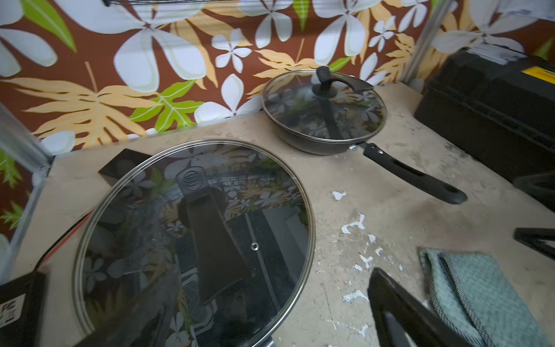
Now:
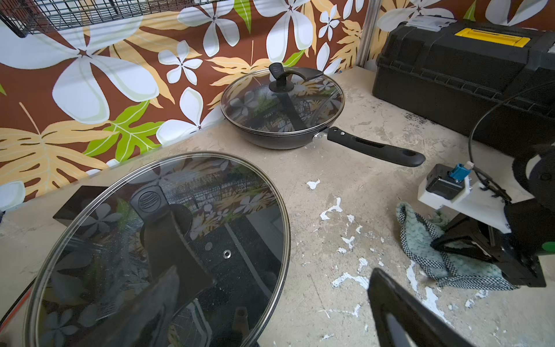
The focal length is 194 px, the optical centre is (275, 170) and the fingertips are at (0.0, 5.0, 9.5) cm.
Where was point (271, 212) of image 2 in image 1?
[285, 211]
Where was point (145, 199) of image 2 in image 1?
[189, 177]
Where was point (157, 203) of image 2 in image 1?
[199, 183]
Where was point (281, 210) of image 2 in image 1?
[309, 216]
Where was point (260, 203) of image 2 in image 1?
[278, 200]
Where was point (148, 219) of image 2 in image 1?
[189, 196]
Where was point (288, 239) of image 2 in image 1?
[311, 245]
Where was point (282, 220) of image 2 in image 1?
[306, 225]
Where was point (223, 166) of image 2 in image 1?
[251, 158]
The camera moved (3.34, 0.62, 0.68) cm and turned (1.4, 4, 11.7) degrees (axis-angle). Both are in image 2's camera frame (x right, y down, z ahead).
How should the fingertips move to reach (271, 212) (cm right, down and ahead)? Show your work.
Same point in image 1: (285, 211)
Lens distortion: small
With the camera's turn undone = (285, 211) rotated by (-1.4, -4, -11.7) degrees = (280, 214)
Disparity in x = 280 − 271 = 9 px, too small to triangulate
Estimated depth ≈ 27.8 cm
Right of the camera ≈ -0.6 cm
Down from the camera ≈ 5.6 cm
From the fingertips = (right, down, depth) − fingertips = (-0.6, 5.6, 27.8) − (0.0, 5.0, 9.5) = (-0.6, 0.6, 18.3) cm
Would the fingertips close on that exact spot? no
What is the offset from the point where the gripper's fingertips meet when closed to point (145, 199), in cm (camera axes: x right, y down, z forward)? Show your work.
Same point in image 1: (189, 177)
Lens distortion: small
With the camera's turn undone = (189, 177) rotated by (-1.4, -4, -11.7) degrees = (176, 201)
Disparity in x = 176 − 145 = 31 px
Pixels from centre = 176 − 275 = -99 px
Depth = (focal length × move right − pixels from centre × move ahead) / disparity = (194 × 3.34 − (-99) × 0.68) / 31 = (647.96 − (-67.32)) / 31 = 715.28 / 31 = 23.1 cm
Right of the camera ≈ -15.5 cm
Down from the camera ≈ 3.2 cm
From the fingertips = (right, down, depth) − fingertips = (-15.5, 3.2, 23.1) − (0.0, 5.0, 9.5) = (-15.5, -1.8, 13.6) cm
Would the fingertips close on that exact spot? no
